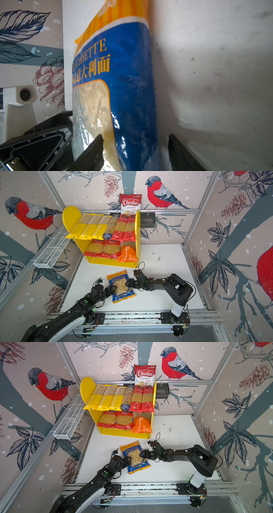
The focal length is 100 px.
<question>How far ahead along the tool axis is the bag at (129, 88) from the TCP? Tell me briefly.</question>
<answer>It's 0.4 in.</answer>
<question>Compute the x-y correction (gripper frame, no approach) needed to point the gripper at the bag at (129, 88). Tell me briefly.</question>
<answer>Approximately 0.2 in to the left and 1.8 in up.</answer>
